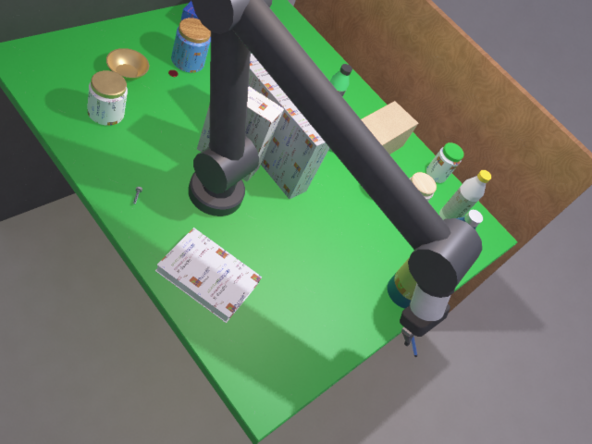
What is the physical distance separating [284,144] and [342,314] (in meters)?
0.40

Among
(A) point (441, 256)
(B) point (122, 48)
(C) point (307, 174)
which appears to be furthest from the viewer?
(B) point (122, 48)

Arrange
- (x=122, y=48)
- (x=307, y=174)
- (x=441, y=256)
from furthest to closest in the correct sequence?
(x=122, y=48), (x=307, y=174), (x=441, y=256)

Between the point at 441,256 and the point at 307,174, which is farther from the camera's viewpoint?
the point at 307,174

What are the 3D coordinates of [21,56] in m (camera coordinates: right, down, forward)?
(-0.644, -0.388, 1.466)

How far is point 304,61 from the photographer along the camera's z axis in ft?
3.44

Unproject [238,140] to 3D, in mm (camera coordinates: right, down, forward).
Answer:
(-116, -165, 1248)

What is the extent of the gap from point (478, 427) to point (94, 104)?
1.63 meters

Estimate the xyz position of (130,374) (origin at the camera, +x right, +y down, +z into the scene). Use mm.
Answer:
(-493, 454, 1859)

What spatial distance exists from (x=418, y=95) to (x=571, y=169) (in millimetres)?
512

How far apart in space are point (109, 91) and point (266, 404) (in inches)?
29.31

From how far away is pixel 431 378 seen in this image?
217.6cm

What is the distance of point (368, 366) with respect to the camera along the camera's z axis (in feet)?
6.97

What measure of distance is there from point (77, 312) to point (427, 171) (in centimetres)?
113.6

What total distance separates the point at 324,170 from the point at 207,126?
1.074 ft

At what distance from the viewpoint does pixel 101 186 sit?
1.33m

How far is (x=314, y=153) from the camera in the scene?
1345mm

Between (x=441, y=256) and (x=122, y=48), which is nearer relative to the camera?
(x=441, y=256)

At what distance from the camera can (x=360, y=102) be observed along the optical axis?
1.76 m

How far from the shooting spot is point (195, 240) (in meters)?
1.30

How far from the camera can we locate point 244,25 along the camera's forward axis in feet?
3.41

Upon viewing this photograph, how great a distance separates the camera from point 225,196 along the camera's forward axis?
1.37 m

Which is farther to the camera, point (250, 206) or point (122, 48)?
point (122, 48)
